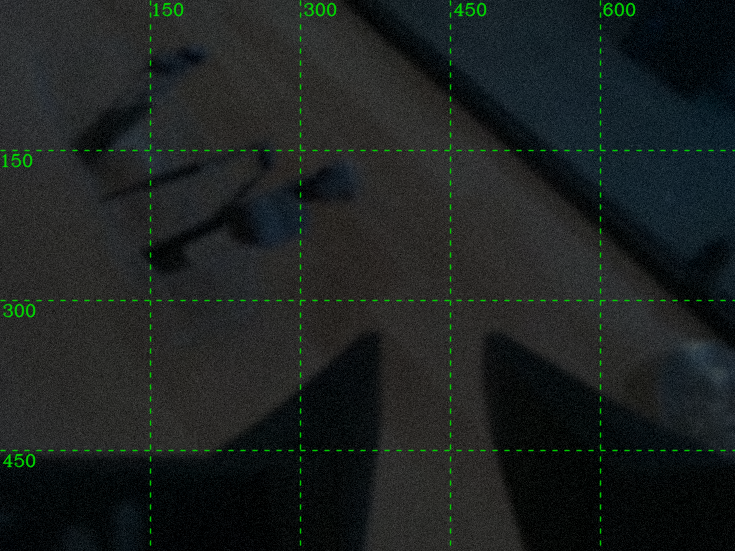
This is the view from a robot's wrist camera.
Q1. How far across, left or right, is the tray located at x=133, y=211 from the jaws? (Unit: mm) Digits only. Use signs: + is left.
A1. 197

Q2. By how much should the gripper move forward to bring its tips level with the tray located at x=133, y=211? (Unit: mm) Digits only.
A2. 252

